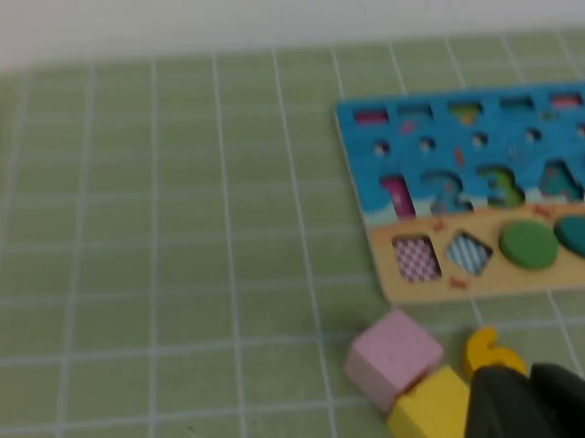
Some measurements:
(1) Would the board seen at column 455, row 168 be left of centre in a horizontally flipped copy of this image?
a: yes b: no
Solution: a: yes
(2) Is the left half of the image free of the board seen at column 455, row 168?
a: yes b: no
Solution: a: yes
